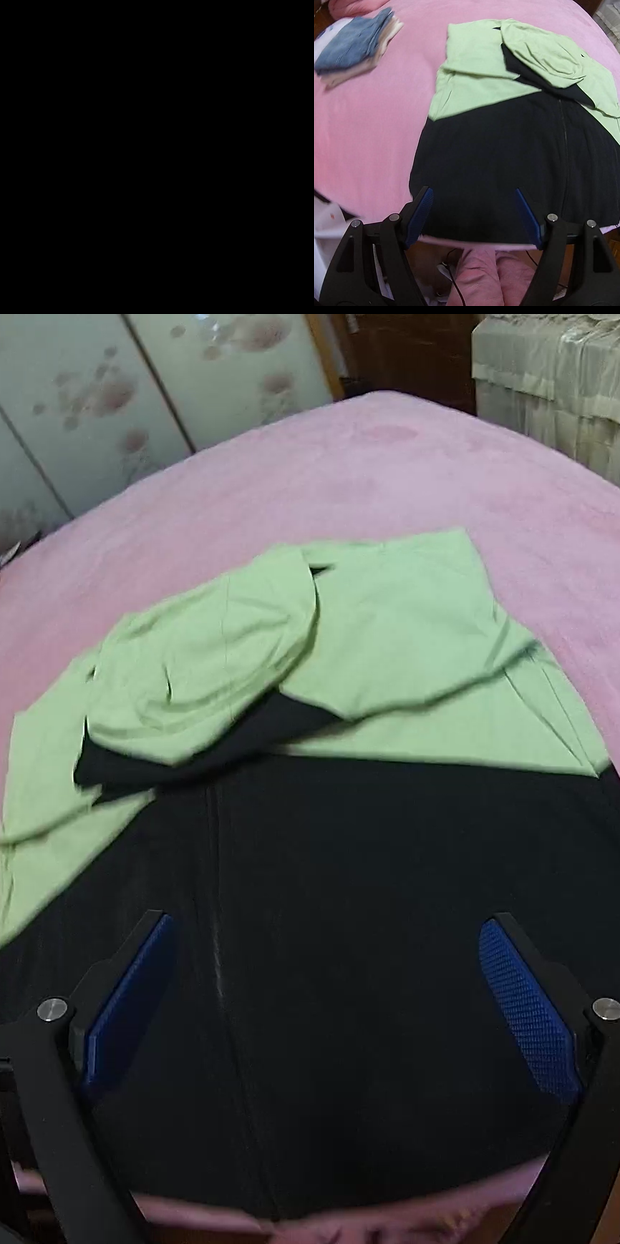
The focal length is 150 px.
1. Compute the depth of the large hooded jacket at column 501, row 153 in camera coordinates. Roughly is fine. Write numbers in words.
Twenty-seven centimetres.
2. please estimate depth for the zip at column 565, row 135
Roughly is fine. Write numbers in words.
Twenty-six centimetres.
3. Camera-wise, the spot at pixel column 488, row 55 or the spot at pixel column 589, row 160, which is closer?
The spot at pixel column 589, row 160.
4. Camera distance of the spot at pixel column 533, row 151? Roughly is fine. Write numbers in words.
Twenty-six centimetres.
